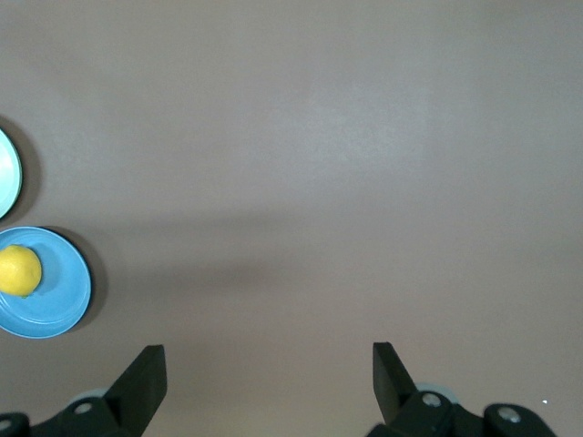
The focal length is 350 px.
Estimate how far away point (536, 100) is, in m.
0.570
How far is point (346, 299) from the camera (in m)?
0.621
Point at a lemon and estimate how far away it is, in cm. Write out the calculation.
Pixel: (19, 270)
Edges: (21, 246), (21, 297)
Size in pixels = 297 - 246 = 51 px
Actual size ~ 8.5 cm
Depth = focal length * actual size / size in pixels = 350 * 8.5 / 51 = 58.3 cm
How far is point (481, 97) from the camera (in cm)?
56.9
